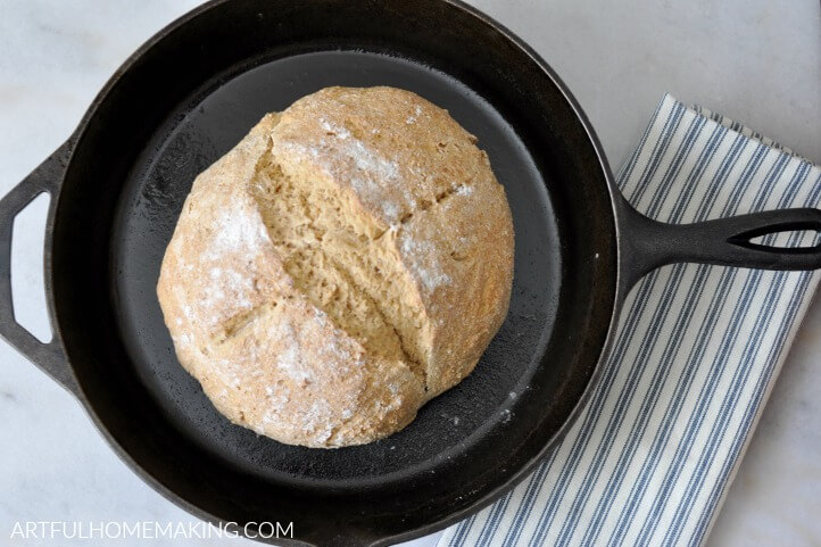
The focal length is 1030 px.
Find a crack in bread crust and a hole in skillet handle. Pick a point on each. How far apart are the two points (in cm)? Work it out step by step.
Crack in bread crust: at (332, 263), depth ≈ 51.4 cm
Hole in skillet handle: at (30, 268), depth ≈ 62.5 cm
Gap in the image plane ≈ 19.3 cm
Depth gap = 62.5 - 51.4 = 11.1 cm
Distance = √(gap in the image plane² + depth gap²) = √(19.3² + 11.1²) = 22.3 cm
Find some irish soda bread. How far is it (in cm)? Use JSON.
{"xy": [338, 268], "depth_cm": 51.4}
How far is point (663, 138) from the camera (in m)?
0.600
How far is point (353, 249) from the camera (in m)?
0.514
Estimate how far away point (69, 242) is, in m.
0.572
